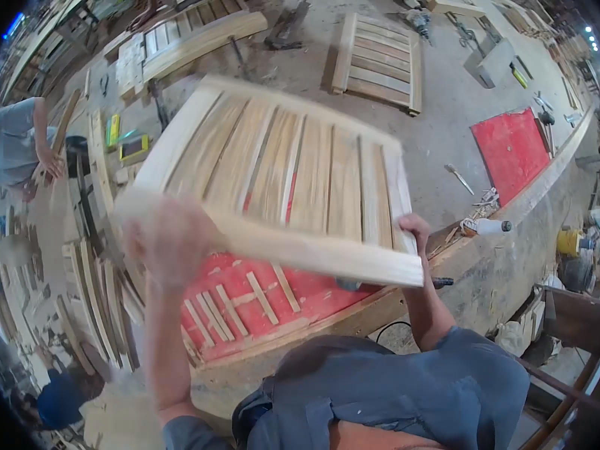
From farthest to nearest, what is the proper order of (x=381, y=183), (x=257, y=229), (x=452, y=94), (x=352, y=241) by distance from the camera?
(x=452, y=94) > (x=381, y=183) > (x=352, y=241) > (x=257, y=229)

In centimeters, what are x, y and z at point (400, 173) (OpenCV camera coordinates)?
(18.3, -9.4, 38.5)

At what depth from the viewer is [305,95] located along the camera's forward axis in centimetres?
62.1

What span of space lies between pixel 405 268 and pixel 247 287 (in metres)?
0.469

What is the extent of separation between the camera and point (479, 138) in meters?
0.637

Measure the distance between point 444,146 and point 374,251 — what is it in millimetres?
612

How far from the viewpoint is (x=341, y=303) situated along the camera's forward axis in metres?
0.647

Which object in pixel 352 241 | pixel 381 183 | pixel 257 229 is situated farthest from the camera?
pixel 381 183

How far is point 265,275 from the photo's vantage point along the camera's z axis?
0.639 m

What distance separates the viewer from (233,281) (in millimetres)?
638

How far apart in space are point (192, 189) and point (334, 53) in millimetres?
680

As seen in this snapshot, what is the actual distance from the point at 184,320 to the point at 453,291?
5.607 ft

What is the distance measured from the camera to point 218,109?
1.042ft

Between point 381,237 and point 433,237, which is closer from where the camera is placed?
point 381,237

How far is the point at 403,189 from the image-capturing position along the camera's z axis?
367mm

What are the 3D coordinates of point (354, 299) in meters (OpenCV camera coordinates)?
(0.161, 0.221, 0.645)

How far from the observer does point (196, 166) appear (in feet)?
0.874

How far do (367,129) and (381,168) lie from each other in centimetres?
9.9

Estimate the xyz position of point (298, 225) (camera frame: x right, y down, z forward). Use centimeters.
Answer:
(-0.2, 0.1, 27.5)

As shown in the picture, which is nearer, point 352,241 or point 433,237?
point 352,241

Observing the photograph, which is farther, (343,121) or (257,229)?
(343,121)

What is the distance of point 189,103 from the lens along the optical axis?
30.8 centimetres

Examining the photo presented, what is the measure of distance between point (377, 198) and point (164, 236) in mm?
289
